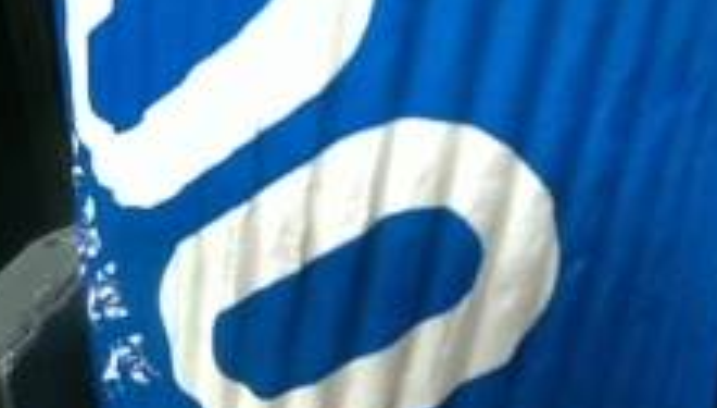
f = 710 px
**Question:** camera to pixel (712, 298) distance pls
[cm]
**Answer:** 6.2 centimetres

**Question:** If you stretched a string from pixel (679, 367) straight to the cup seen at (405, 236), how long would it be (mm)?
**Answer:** 28 millimetres

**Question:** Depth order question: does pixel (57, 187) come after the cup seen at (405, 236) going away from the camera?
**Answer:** yes

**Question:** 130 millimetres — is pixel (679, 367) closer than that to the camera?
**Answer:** yes

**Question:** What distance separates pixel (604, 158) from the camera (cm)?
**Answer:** 5.3 centimetres

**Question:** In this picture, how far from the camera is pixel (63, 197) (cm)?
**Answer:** 134.7 centimetres

